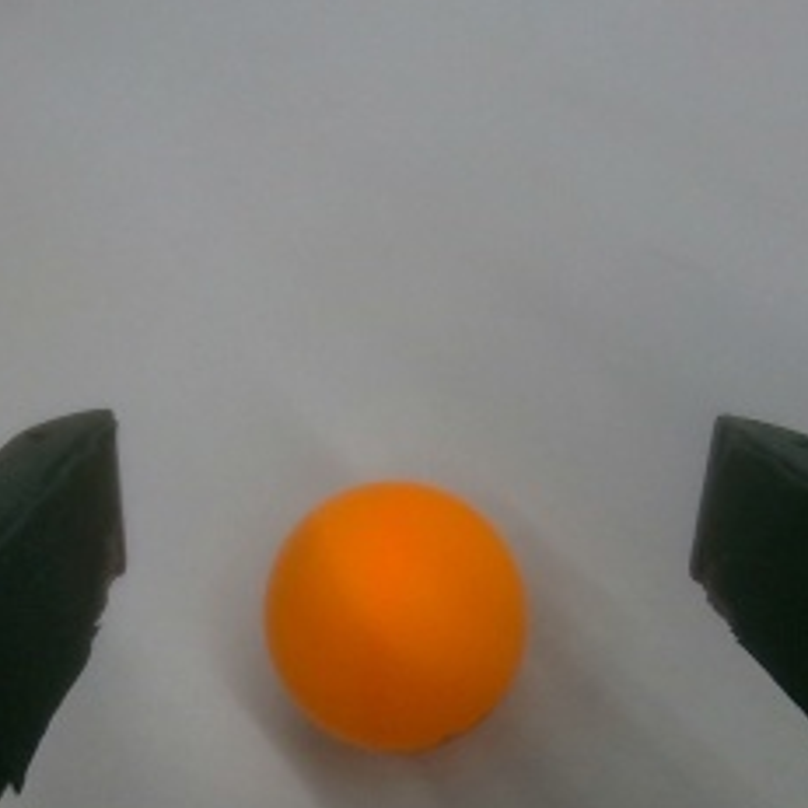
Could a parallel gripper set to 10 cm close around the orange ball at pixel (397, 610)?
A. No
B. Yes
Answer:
B
